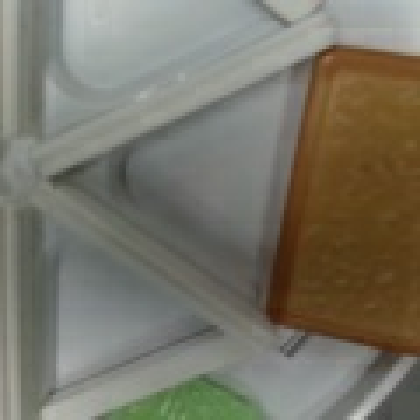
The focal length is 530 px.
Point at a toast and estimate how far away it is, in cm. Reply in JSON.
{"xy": [355, 197], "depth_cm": 14.8}
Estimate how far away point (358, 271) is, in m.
0.154
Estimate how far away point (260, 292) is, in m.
0.167
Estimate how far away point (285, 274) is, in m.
0.159
